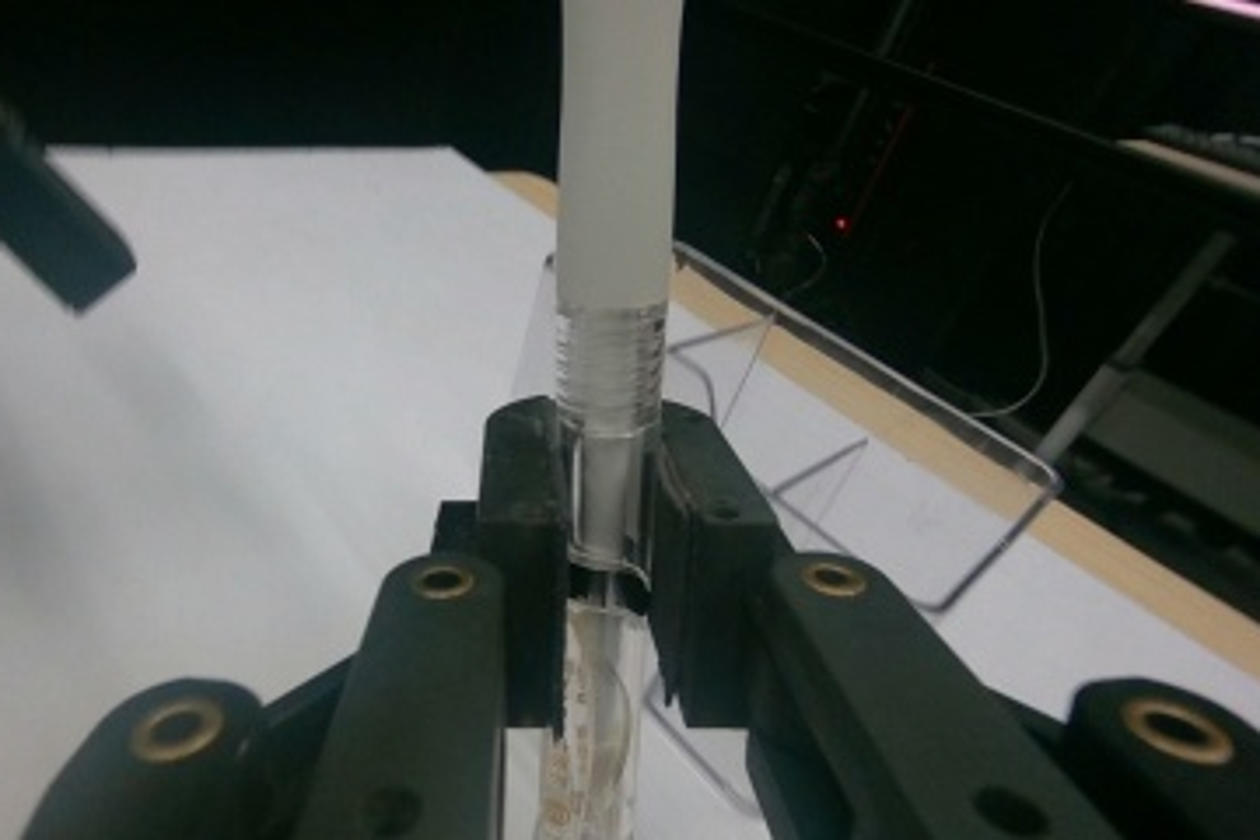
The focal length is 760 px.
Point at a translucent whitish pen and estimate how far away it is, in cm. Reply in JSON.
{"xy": [617, 117], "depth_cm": 8.6}
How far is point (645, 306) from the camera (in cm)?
9.0
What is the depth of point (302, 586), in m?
0.227
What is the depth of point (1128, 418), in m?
1.348
